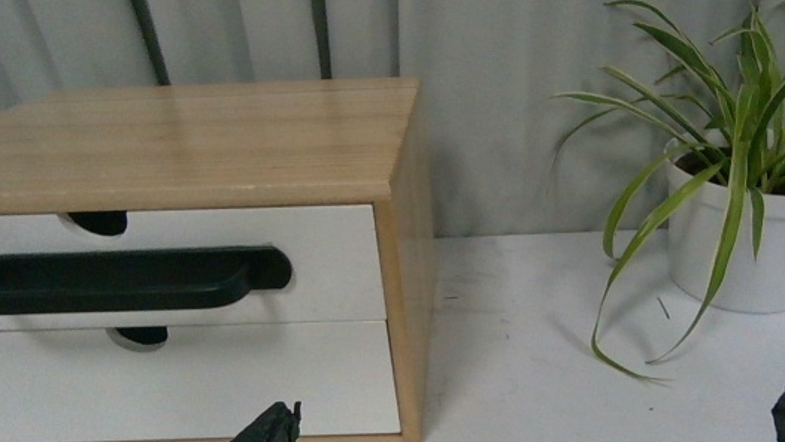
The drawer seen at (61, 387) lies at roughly 40 centimetres from the camera.
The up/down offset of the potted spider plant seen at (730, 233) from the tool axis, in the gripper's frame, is 14 centimetres down.
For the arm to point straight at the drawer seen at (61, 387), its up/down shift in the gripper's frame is 20 centimetres down.
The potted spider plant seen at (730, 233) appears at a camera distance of 47 centimetres.
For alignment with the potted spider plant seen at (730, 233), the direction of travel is right.
